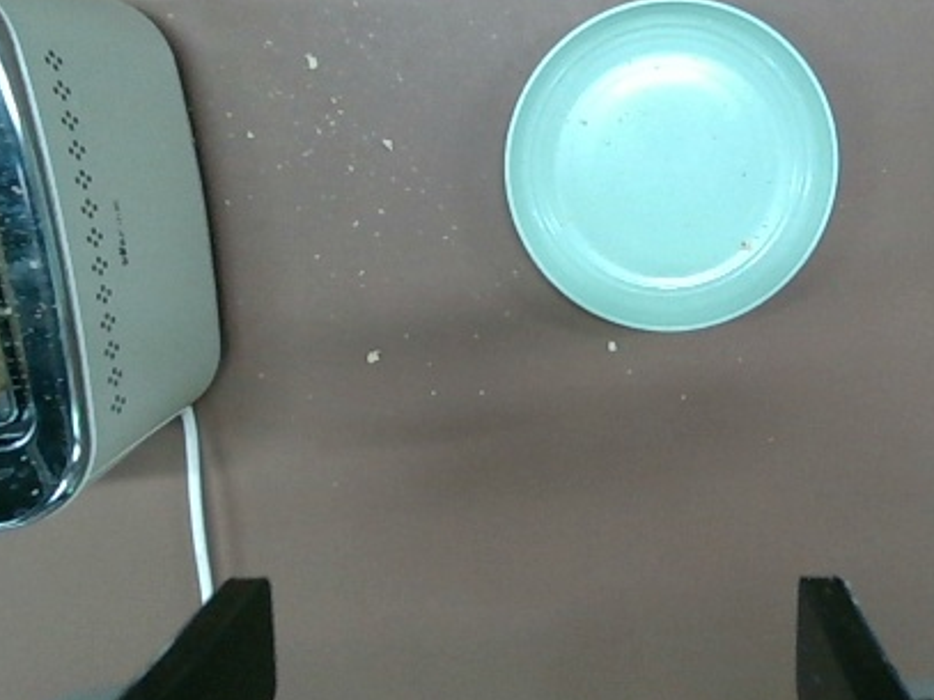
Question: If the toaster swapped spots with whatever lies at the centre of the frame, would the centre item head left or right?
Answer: Left.

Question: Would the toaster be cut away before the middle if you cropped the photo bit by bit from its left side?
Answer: Yes.

